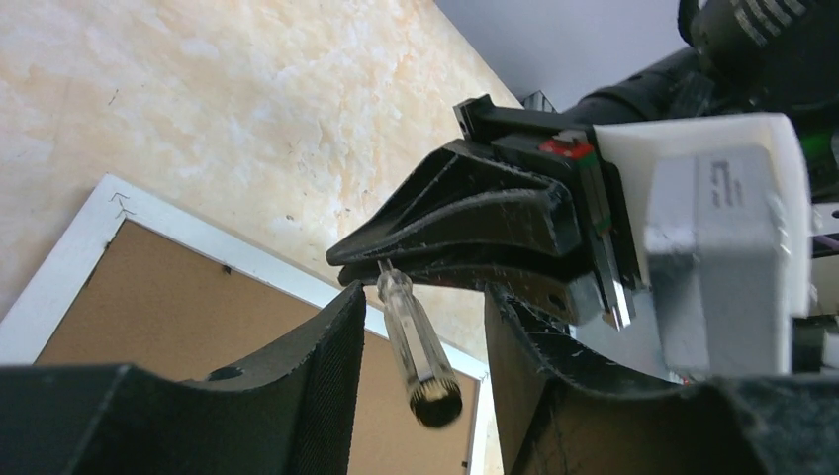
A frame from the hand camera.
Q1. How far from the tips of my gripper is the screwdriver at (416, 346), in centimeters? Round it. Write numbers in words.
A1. two centimetres

